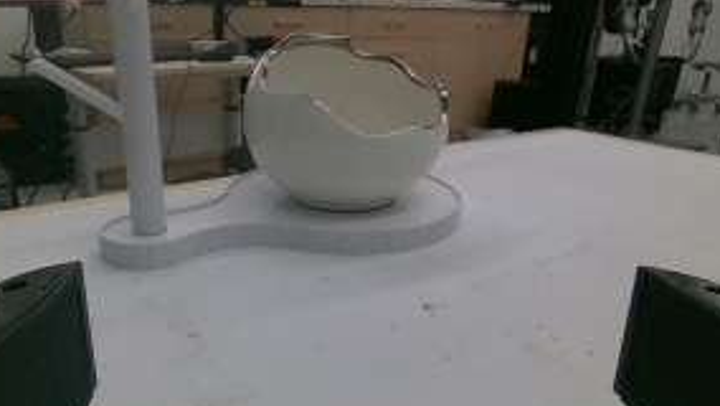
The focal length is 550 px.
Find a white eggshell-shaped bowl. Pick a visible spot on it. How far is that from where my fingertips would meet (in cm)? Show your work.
Where the fingertips would meet: pixel (346, 292), depth ≈ 11.4 cm
White eggshell-shaped bowl: pixel (328, 125), depth ≈ 31.5 cm
Forward = object depth − fingertip depth = 31.5 − 11.4 = 20.1 cm
Right of the fingertips ≈ 0.7 cm
Down from the fingertips ≈ -8.2 cm
Straight-line distance = √(forward² + right² + down²) = √(20.1² + 0.7² + (-8.2)²) = 21.7 cm
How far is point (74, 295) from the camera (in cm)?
9.0
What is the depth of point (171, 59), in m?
1.503
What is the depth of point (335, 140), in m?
0.318
